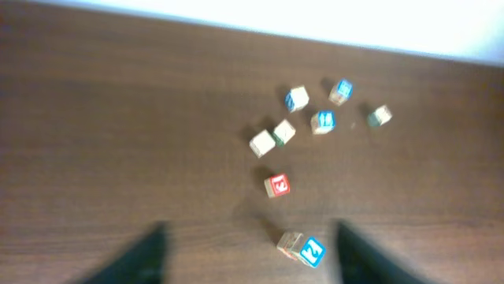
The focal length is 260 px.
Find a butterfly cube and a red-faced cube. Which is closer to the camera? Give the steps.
Butterfly cube: pixel (324, 118), depth ≈ 48.2 cm
Red-faced cube: pixel (277, 184), depth ≈ 42.4 cm
Compare the depths: 42.4 < 48.2
Closer to the camera: red-faced cube
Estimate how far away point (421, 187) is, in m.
0.533
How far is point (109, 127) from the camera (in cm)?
41.3
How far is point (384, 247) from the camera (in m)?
0.475
